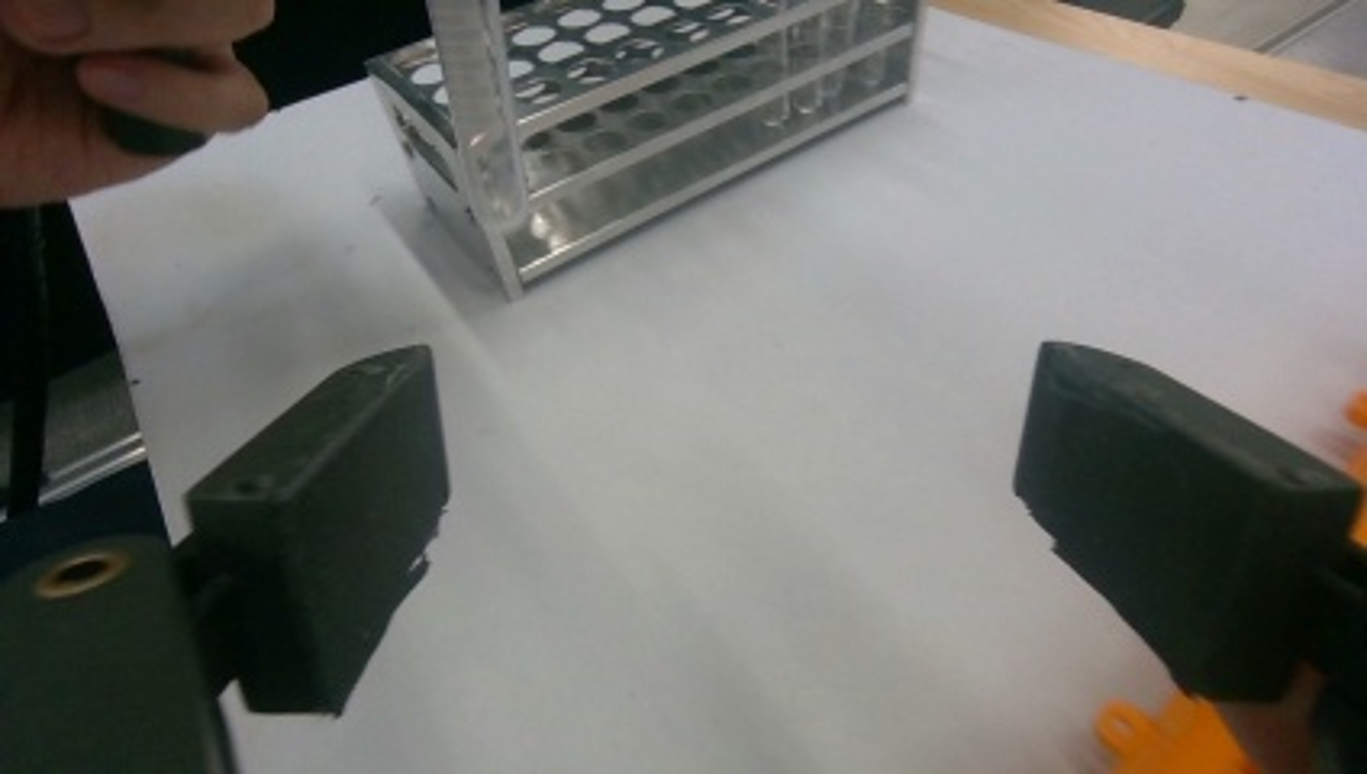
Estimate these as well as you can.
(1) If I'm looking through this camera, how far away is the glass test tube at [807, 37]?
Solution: The glass test tube at [807, 37] sits about 32.5 centimeters away.
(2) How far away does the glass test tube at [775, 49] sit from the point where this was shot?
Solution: About 31.5 centimeters.
